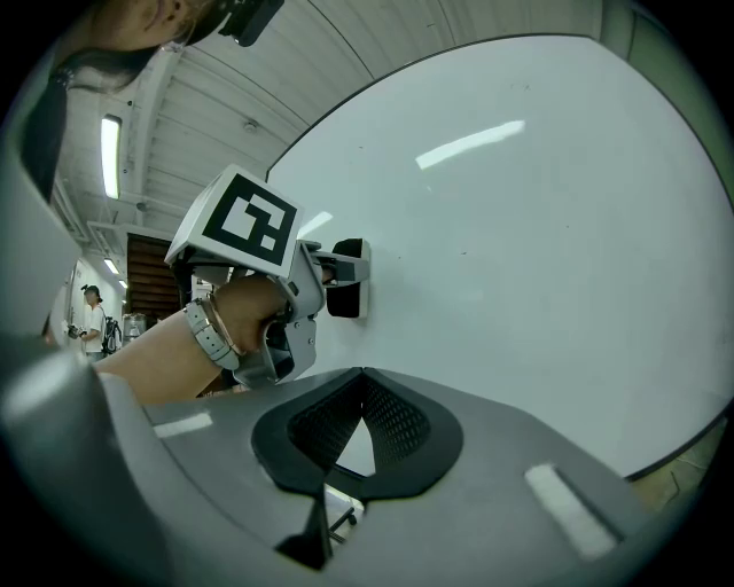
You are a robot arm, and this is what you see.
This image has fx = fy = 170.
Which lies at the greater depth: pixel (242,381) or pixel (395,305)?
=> Pixel (395,305)
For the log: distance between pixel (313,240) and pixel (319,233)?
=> 0.019 metres
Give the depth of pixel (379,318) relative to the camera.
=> 0.233 metres
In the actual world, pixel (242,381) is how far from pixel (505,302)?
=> 0.270 metres
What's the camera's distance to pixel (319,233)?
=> 0.312 metres
